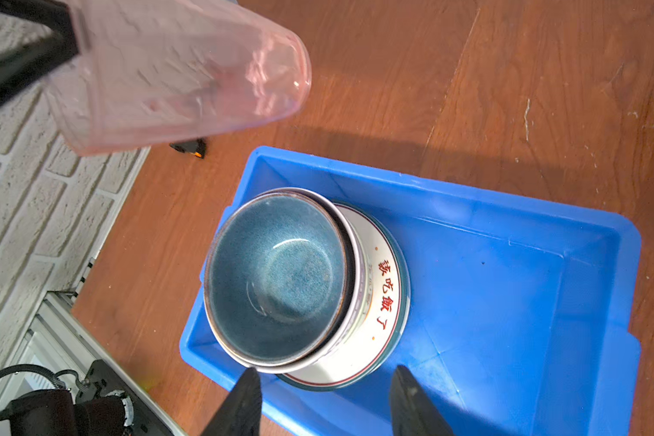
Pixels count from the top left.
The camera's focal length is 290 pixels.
Would the gripper still be short of the blue plastic bin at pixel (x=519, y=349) after advancing 8 cm in the direction it points? Answer: yep
In order to align with the round glazed blue-grey bowl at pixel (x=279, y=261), should the arm translate left or right? Answer: left
How much further along its pointing direction must the tool tip go to reach the level of the round glazed blue-grey bowl in cm? Round it. Answer: 20 cm
